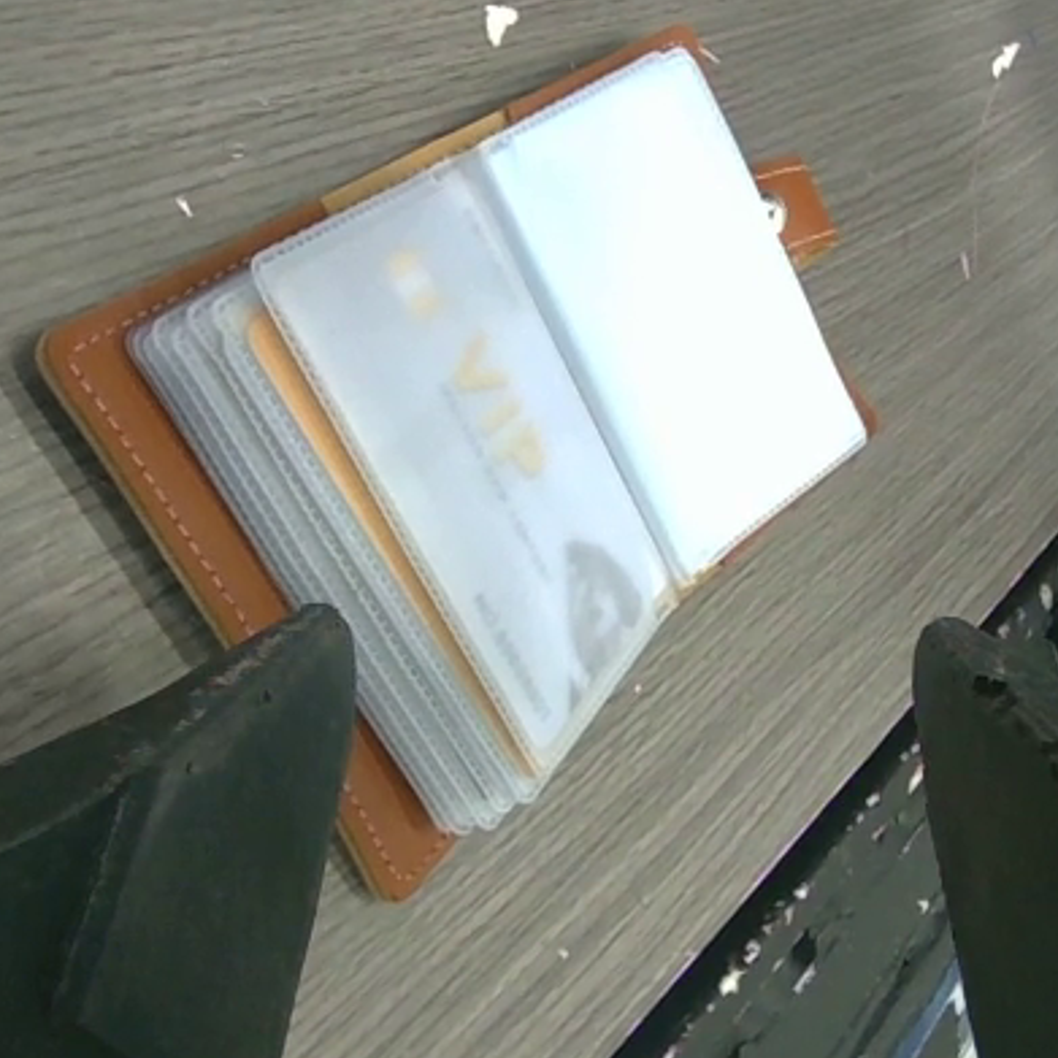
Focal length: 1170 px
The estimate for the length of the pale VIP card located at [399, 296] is 0.09m.
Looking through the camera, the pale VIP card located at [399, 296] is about 0.18m away.
